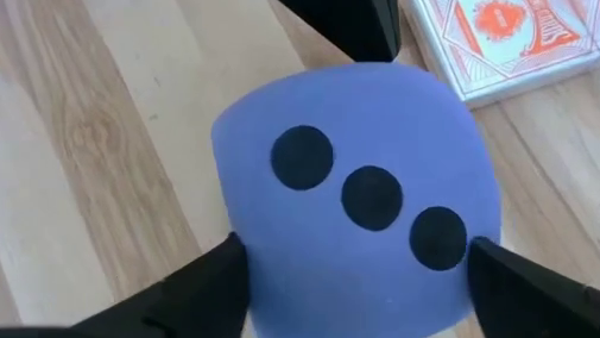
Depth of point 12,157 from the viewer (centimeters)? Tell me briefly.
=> The distance between the lens and point 12,157 is 20.0 cm.
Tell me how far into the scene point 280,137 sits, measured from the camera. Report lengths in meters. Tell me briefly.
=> In this image, the depth of point 280,137 is roughly 0.099 m.
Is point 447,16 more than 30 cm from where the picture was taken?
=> no
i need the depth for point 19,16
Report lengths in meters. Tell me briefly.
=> From where the picture was taken, point 19,16 is about 0.217 m away.
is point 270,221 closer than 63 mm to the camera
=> no
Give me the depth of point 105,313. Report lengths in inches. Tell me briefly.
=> The estimated depth of point 105,313 from the camera is 2.5 in.
